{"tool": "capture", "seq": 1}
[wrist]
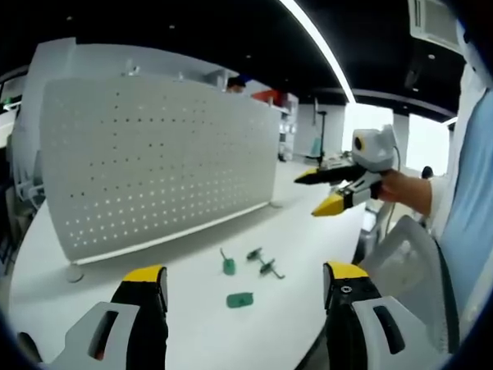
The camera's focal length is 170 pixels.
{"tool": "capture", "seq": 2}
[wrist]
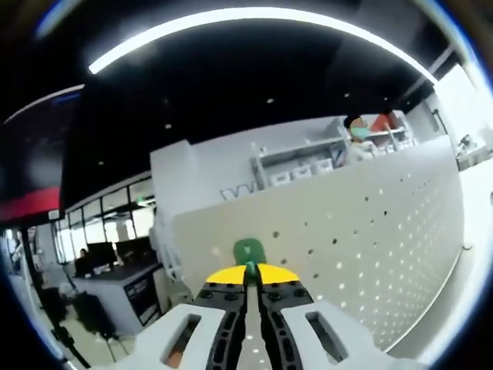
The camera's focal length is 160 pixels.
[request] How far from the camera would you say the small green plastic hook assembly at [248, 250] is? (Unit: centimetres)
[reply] 12.6 cm
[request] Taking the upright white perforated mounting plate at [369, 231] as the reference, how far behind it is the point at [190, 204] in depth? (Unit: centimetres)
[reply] 219.9 cm
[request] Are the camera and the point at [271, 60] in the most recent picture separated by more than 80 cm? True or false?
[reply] true
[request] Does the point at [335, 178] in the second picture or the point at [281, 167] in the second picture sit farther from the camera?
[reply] the point at [281, 167] in the second picture
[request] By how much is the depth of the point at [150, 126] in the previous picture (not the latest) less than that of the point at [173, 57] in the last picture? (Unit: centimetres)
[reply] 89.8 cm
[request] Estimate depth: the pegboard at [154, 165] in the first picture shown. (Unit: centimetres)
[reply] 32.6 cm
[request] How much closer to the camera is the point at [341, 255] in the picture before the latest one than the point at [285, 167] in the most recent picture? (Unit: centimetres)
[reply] 231.0 cm
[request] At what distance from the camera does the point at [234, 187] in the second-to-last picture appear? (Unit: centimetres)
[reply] 52.7 cm
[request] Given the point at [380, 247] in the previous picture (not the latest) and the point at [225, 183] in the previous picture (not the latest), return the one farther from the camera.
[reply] the point at [225, 183] in the previous picture (not the latest)
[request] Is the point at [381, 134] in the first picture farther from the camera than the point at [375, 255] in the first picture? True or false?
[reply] false
